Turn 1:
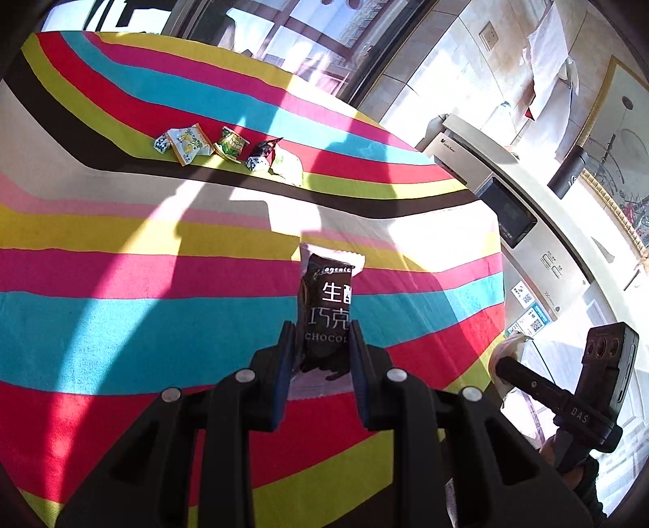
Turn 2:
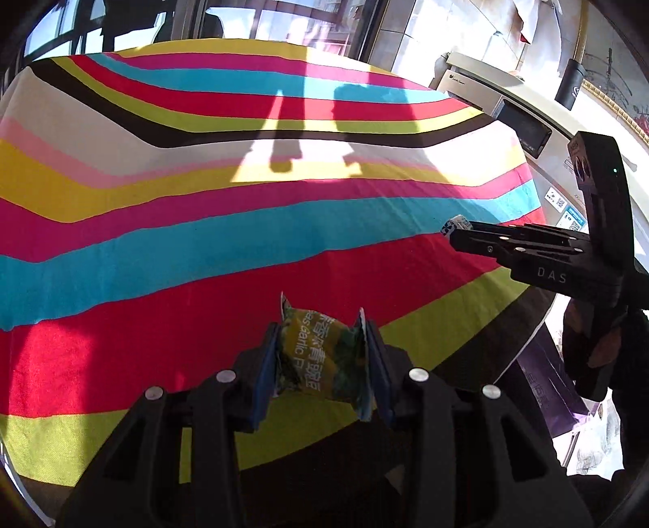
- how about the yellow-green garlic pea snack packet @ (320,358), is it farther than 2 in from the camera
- yes
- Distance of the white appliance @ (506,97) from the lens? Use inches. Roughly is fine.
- Estimated at 17 in.
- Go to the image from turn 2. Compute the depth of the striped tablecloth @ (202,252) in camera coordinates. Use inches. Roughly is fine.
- I'd estimate 7 in.
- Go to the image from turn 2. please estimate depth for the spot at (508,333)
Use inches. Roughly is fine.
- Somewhere near 7 in.
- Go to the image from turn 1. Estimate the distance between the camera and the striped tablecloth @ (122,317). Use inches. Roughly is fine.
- The depth is 5 in.
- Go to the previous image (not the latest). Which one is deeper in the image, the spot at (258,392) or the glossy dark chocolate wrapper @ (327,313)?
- That would be the glossy dark chocolate wrapper @ (327,313).
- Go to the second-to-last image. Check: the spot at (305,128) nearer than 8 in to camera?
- no
